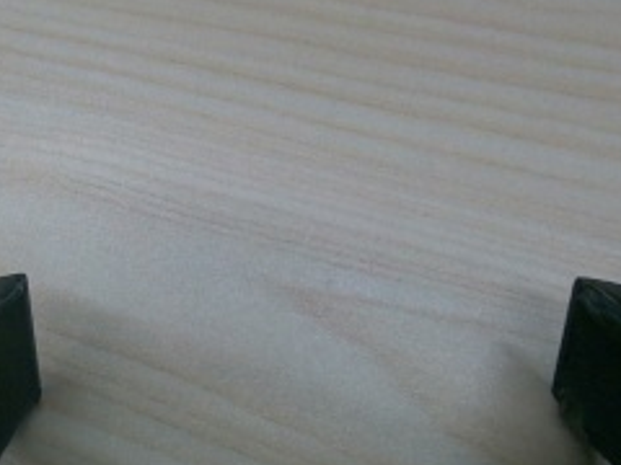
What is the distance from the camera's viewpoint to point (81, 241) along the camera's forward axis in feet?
0.36

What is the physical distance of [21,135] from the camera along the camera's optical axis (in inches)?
4.72

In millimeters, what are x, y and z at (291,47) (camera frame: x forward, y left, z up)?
(140, 5, 45)

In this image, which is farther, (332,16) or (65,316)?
(332,16)

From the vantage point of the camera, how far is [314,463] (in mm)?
93

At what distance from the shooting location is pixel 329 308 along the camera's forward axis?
107 mm

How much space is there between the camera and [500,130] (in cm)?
13.2

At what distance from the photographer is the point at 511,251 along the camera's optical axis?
0.383 feet

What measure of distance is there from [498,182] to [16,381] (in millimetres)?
100

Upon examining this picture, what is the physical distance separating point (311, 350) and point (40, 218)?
0.201 feet

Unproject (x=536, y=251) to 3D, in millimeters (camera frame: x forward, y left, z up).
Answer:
(117, -44, -4)

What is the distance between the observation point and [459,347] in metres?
0.10

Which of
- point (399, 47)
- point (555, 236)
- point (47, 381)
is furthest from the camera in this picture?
point (399, 47)

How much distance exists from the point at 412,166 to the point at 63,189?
7.5 centimetres

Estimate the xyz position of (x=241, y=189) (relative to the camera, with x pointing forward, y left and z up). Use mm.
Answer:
(118, 15, 9)

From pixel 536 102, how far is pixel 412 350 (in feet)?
0.23

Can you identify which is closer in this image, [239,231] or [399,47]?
[239,231]

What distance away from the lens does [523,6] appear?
154 mm

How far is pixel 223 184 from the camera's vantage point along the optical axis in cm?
11.8

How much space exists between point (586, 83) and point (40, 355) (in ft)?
0.44

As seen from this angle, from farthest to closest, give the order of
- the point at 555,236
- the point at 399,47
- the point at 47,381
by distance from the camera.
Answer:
the point at 399,47 → the point at 555,236 → the point at 47,381

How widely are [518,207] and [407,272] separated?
0.095 ft
